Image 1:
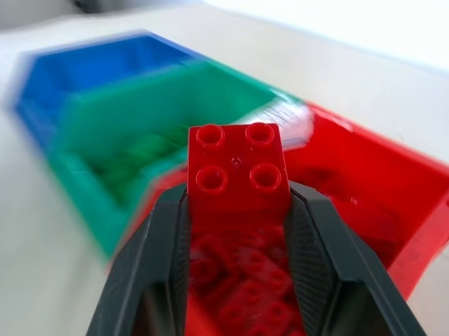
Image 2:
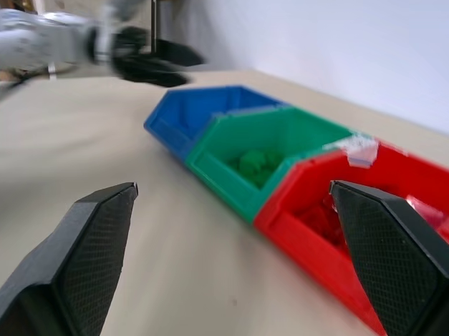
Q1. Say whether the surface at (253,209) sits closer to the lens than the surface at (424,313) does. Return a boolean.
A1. false

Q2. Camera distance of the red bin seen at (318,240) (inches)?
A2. The red bin seen at (318,240) sits about 8.5 inches away.

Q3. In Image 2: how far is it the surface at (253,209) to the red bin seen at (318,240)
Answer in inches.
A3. Close to 2.5 inches.

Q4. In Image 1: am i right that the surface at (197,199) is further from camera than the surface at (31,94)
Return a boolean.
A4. false

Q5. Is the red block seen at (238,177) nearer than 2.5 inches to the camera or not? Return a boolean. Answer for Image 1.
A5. false

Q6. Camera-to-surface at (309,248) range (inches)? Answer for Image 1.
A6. 2.7 inches, roughly.

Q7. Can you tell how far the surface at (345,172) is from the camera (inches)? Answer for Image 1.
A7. The depth is 8.5 inches.

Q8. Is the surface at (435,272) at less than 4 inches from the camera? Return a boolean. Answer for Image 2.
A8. true

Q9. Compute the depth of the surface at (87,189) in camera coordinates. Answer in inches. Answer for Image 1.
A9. About 8.1 inches from the camera.

